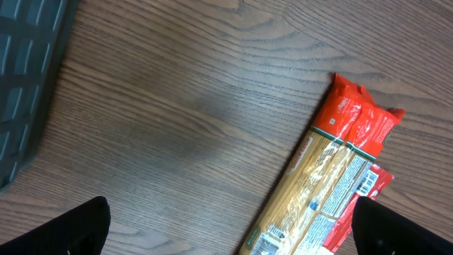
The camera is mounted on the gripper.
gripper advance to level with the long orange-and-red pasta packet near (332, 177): 13 cm.
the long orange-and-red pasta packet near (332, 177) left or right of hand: Right.
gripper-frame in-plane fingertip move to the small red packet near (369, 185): Right: 18 cm; down: 12 cm.
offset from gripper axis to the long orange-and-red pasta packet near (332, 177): Right: 12 cm; down: 9 cm.
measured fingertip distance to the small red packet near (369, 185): 27 cm.
